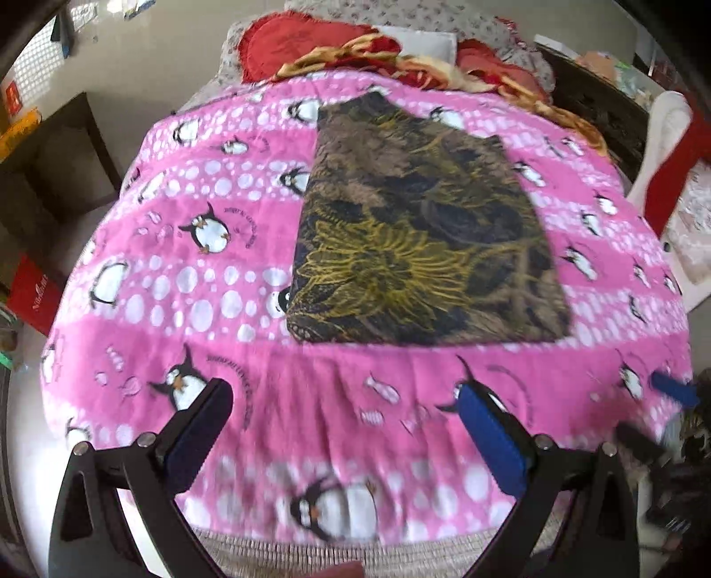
### Find the pink penguin blanket and give the pixel. Don't guess: give "n/a" if it isn't shown.
(200, 276)

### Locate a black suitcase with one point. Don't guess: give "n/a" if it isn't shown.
n/a

### Where along the depth axis is the spot at (425, 420), counting from the camera? A rough figure will do.
15 centimeters.

### quick q: the spot at (291, 104) under 10 centimeters from the cam?
No.

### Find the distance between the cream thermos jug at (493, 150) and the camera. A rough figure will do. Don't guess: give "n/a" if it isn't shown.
n/a

